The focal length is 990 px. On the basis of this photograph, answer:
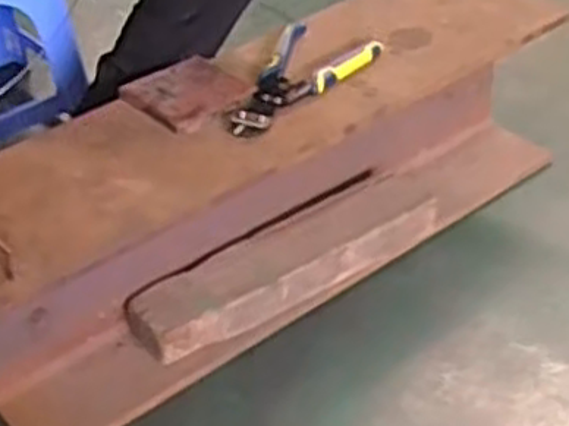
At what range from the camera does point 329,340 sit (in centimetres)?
101.4

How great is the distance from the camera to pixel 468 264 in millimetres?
1075

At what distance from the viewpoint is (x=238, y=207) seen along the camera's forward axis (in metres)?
1.075

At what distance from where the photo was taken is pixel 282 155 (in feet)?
3.038

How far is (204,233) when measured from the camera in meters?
1.049

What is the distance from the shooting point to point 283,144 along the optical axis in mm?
931

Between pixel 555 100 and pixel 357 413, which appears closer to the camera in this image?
pixel 357 413

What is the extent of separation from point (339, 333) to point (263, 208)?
0.163 m

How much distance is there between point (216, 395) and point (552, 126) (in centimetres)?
60.9

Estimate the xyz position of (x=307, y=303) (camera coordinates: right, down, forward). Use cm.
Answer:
(2.3, 9.4, 102.8)

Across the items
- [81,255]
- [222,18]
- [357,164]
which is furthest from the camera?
[357,164]

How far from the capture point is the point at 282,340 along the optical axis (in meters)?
1.014

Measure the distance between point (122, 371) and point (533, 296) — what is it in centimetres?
42.1

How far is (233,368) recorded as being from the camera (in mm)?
983

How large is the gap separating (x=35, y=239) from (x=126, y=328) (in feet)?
0.674

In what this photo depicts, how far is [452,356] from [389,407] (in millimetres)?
91

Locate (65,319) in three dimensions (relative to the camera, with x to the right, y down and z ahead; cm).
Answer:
(-21.4, 10.4, 95.5)

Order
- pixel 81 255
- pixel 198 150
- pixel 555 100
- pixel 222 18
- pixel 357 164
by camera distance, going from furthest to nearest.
pixel 555 100
pixel 357 164
pixel 222 18
pixel 198 150
pixel 81 255

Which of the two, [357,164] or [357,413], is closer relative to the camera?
[357,413]

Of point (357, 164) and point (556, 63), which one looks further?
point (556, 63)

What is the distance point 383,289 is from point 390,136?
0.663 ft

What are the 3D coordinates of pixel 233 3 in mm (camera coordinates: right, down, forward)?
(-53, -218, 1032)

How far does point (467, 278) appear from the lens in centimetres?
105.8
